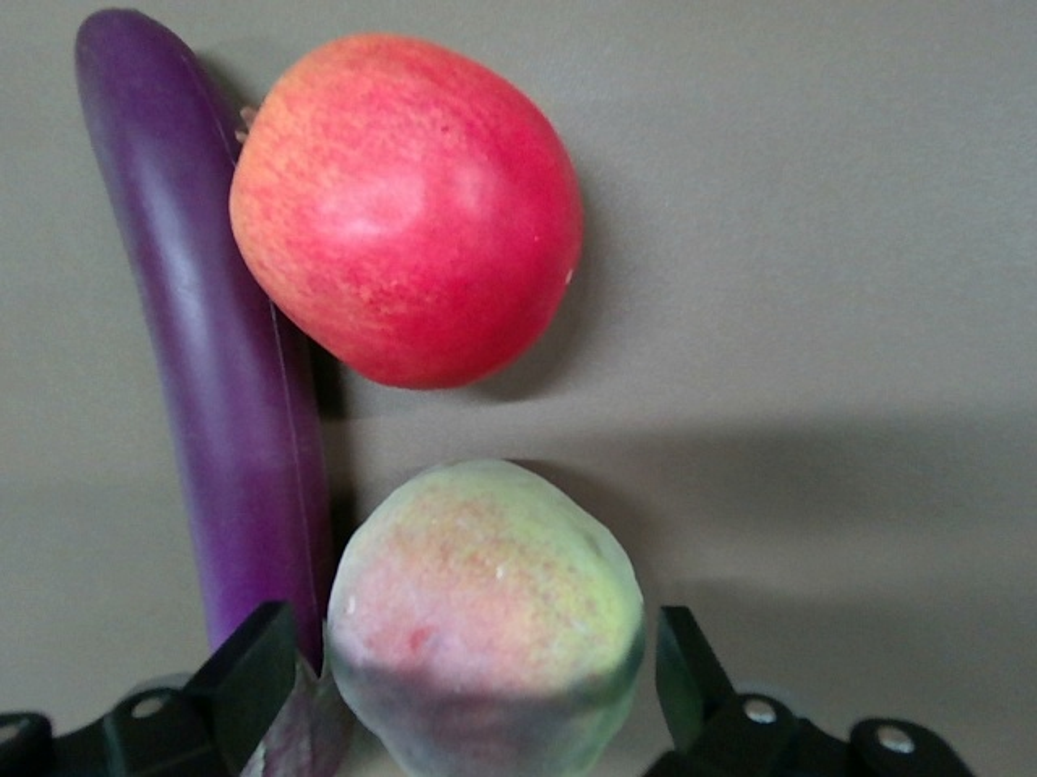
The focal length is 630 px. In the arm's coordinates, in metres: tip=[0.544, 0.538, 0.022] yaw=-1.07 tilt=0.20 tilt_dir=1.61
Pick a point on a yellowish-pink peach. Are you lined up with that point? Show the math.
Yellowish-pink peach: at (486, 607)
Where the gripper would land: (481, 619)
Offset right in the picture: about 0.010 m
Offset up in the picture: about 0.017 m
Picture right, in the arm's axes = (cos(yaw), sin(yaw)) = (cos(-1.07), sin(-1.07)) = (0.480, -0.877)
Picture up, in the arm's axes = (-sin(yaw), cos(yaw)) = (0.877, 0.480)
Move = offset right * picture right + offset up * picture up = 0.010 * (0.480, -0.877) + 0.017 * (0.877, 0.480) = (0.020, -0.001) m
Goal = tip + move = (0.544, 0.538) + (0.020, -0.001) = (0.564, 0.537) m
Distance to move = sqrt(0.020^2 + (-0.001)^2) = 0.02002 m
Lined up (within 0.02 m)? 0.02002 >= 0.02, so no
